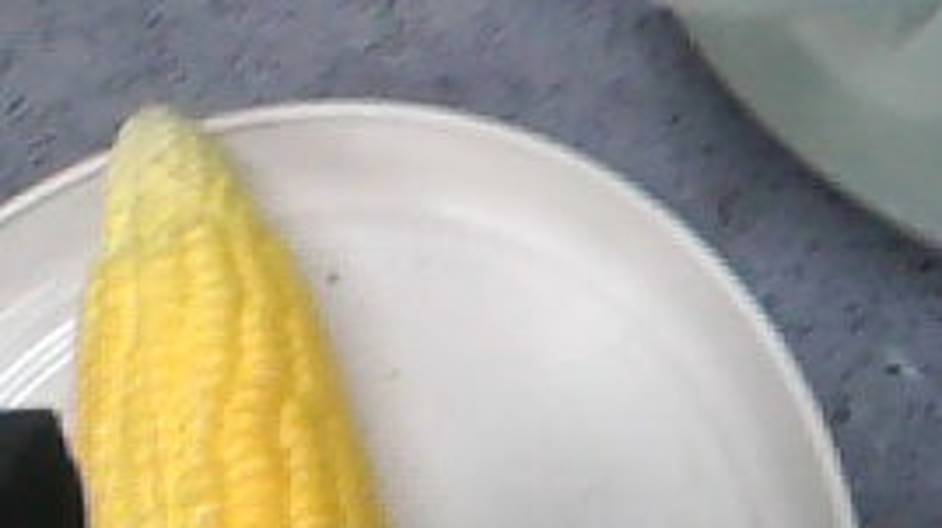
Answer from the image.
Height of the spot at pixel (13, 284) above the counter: 21 millimeters.
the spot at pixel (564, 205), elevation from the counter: 22 millimeters.
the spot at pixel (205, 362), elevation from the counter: 52 millimeters.
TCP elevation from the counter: 193 millimeters.
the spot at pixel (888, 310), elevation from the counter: 0 millimeters.
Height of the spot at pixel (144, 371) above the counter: 52 millimeters.
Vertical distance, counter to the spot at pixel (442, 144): 24 millimeters.
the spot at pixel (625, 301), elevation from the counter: 17 millimeters.
